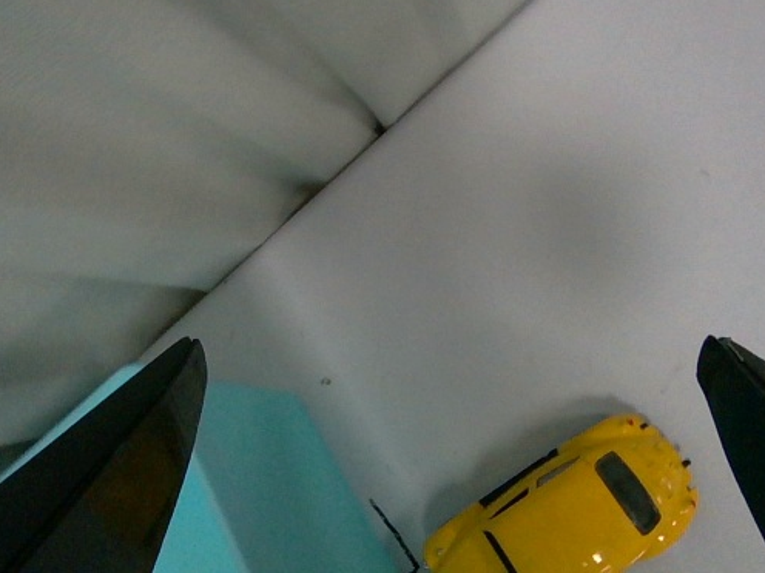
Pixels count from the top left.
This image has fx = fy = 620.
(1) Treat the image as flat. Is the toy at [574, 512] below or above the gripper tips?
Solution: In the image, the toy at [574, 512] is below the gripper tips.
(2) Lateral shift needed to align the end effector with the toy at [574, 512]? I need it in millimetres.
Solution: Something like 54 millimetres right.
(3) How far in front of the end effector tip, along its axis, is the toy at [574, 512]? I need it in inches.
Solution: The toy at [574, 512]: 2.0 inches.
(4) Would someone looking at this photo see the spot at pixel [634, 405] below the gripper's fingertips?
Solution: Yes.
